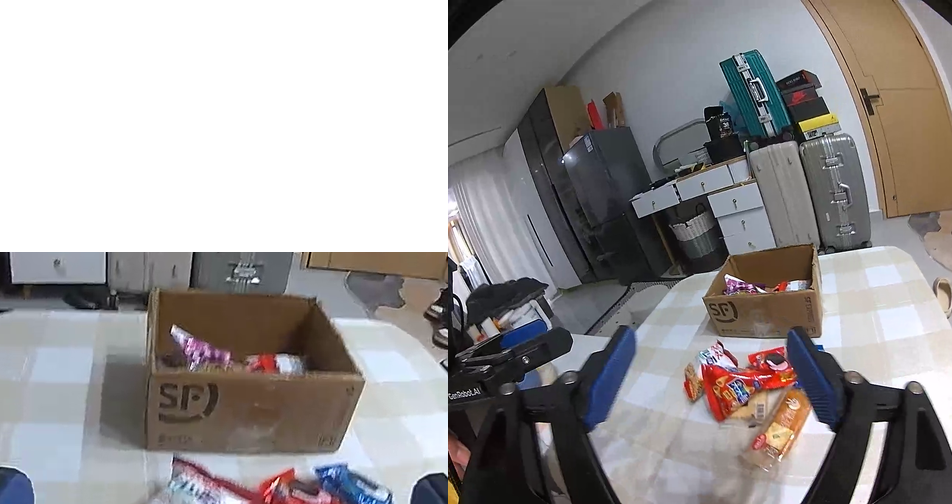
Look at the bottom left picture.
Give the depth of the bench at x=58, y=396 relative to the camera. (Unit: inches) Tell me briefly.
Along the camera's viewing axis, the bench at x=58, y=396 is 22.1 inches out.
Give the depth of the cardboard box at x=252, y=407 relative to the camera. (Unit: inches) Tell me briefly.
Along the camera's viewing axis, the cardboard box at x=252, y=407 is 18.2 inches out.
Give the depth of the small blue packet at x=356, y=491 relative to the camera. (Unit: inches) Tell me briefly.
Along the camera's viewing axis, the small blue packet at x=356, y=491 is 16.8 inches out.
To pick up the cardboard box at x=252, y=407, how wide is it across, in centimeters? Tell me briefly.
For the cardboard box at x=252, y=407, the width is 22.3 centimeters.
